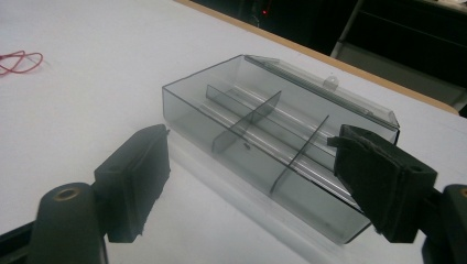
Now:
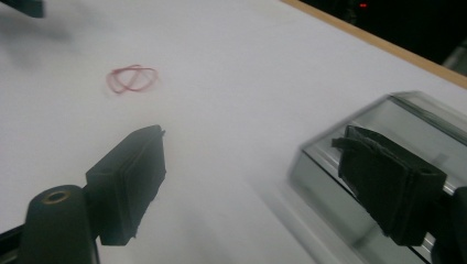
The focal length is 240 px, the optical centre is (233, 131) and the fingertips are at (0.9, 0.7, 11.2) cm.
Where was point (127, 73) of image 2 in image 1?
[11, 59]
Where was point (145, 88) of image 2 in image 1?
[31, 70]
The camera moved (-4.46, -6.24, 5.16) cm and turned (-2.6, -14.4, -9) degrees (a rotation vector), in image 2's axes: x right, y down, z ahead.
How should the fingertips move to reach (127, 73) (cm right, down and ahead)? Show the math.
Match in image 1: (11, 59)
Lens distortion: small
Without the rotation = (11, 59) rotated by (2.6, 14.4, 9) degrees = (113, 35)
Disparity in y = 35 − 73 = -38 px
Pixels from centre = 35 − 131 = -96 px
Depth = (focal length × move down − pixels from centre × move ahead) ÷ disparity = (240 × (-6.24) − (-96) × 5.16) ÷ (-38) = (-1497.6 − (-495.36)) ÷ (-38) = -1002.24 ÷ (-38) = 26.4 cm
Right of the camera = (x − centre x) × depth ÷ focal length = (127 − 233) × 26.4 ÷ 240 = -11.7 cm
Down from the camera = (y − centre y) × depth ÷ focal length = (73 − 131) × 26.4 ÷ 240 = -6.4 cm
From the fingertips = (right, down, depth) − fingertips = (-11.7, -6.4, 26.4) − (0.9, 0.7, 11.2) = (-12.6, -7.1, 15.2) cm
Would closing now pinch that exact spot? no
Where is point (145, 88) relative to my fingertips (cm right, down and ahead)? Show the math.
Match in image 1: (31, 70)
Lens distortion: small
Without the rotation = (31, 70) rotated by (2.6, 14.4, 9) degrees = (126, 46)
Disparity in y = 46 − 88 = -42 px
Pixels from centre = 46 − 131 = -85 px
Depth = (focal length × move down − pixels from centre × move ahead) ÷ disparity = (240 × (-6.24) − (-85) × 5.16) ÷ (-42) = (-1497.6 − (-438.6)) ÷ (-42) = -1059 ÷ (-42) = 25.2 cm
Right of the camera = (x − centre x) × depth ÷ focal length = (145 − 233) × 25.2 ÷ 240 = -9.2 cm
Down from the camera = (y − centre y) × depth ÷ focal length = (88 − 131) × 25.2 ÷ 240 = -4.5 cm
From the fingertips = (right, down, depth) − fingertips = (-9.2, -4.5, 25.2) − (0.9, 0.7, 11.2) = (-10.1, -5.2, 14.0) cm
Would closing now pinch that exact spot? no
